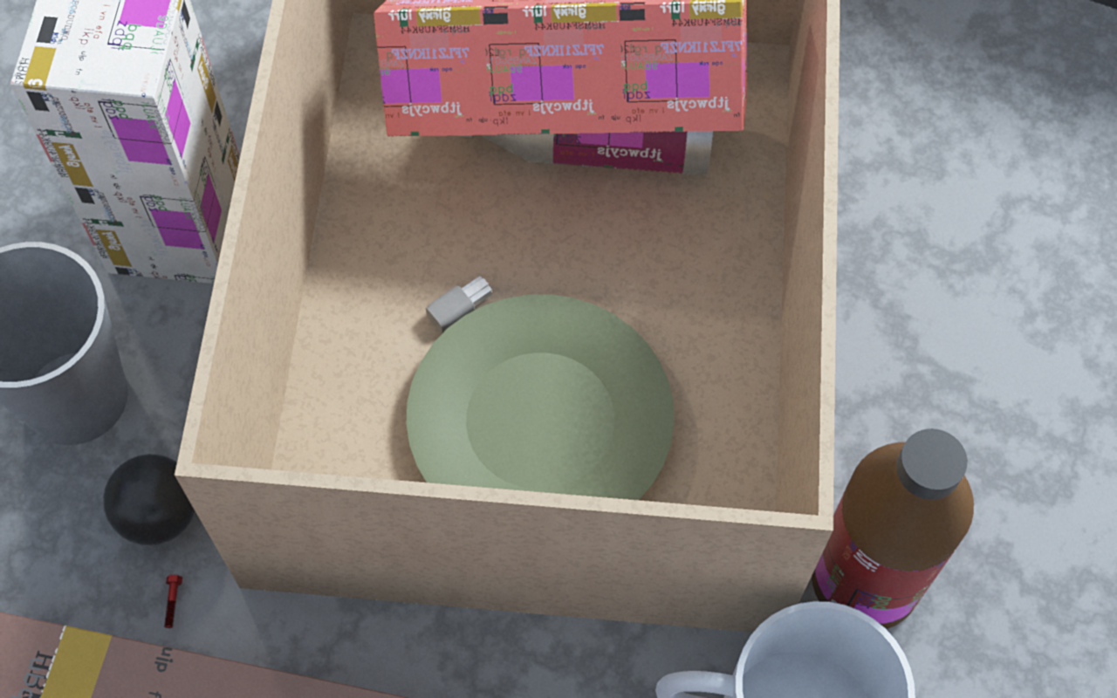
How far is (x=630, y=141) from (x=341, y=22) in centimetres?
20.7

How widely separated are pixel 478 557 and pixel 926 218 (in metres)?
0.38

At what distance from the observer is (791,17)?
1.02 m

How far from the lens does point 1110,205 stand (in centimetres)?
99.5

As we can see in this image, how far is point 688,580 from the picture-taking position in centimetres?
80.4

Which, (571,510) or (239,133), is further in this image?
(239,133)

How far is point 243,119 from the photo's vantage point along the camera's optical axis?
1.02 m

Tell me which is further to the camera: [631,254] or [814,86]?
[631,254]

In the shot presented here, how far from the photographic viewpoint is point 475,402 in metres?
0.93

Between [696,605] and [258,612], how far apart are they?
0.24m

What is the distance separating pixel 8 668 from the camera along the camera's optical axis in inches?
31.89

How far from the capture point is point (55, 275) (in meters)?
0.88

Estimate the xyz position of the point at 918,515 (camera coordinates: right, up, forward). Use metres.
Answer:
(0.168, -0.078, 0.748)

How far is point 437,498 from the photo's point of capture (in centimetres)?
72.9

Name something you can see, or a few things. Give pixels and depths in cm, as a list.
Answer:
- plate (541, 401): 92.7 cm
- ball (147, 501): 85.5 cm

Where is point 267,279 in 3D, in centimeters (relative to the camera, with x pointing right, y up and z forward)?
(-15.7, 3.7, 86.2)

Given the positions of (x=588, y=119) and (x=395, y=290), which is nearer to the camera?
(x=588, y=119)

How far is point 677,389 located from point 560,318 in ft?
0.26
